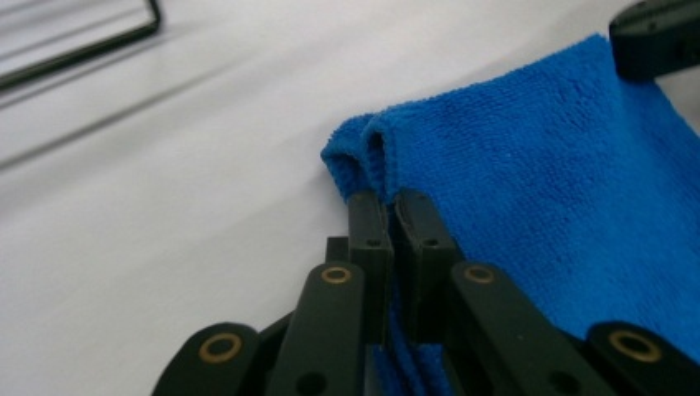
camera-nearest of the spot at 238,329 and the spot at 50,248 ... the spot at 238,329
distance from camera to the spot at 345,289 ... 6.7 centimeters
camera range to the spot at 218,43 ... 13.7 centimeters
depth at the spot at 542,33 ... 16.9 centimeters
the spot at 50,248 to the spot at 344,103 straight line ... 10.4 centimeters
the spot at 540,221 z distance from camera ... 11.4 centimeters
